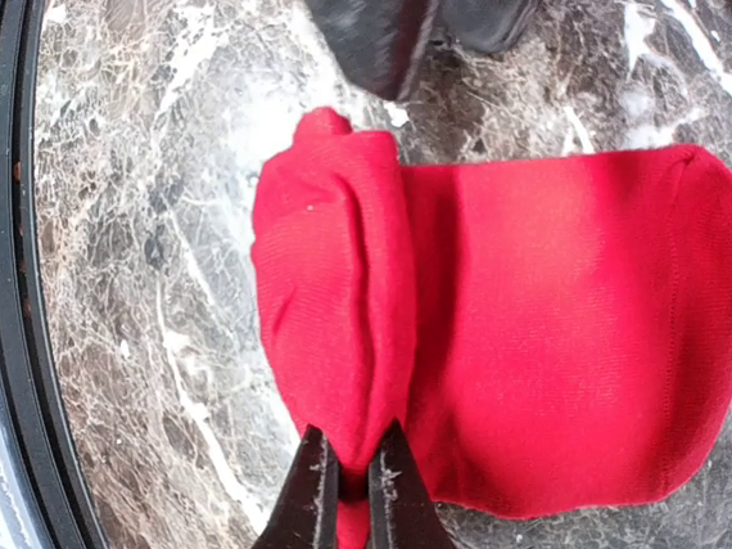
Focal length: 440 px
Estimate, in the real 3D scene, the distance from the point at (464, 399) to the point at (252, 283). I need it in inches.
2.3 in

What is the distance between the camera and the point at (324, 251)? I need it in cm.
7.2 cm

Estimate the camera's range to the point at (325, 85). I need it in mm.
104 mm

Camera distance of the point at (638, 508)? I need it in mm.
87 mm

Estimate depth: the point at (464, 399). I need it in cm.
9.0 cm

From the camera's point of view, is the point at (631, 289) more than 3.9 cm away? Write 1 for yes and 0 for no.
1

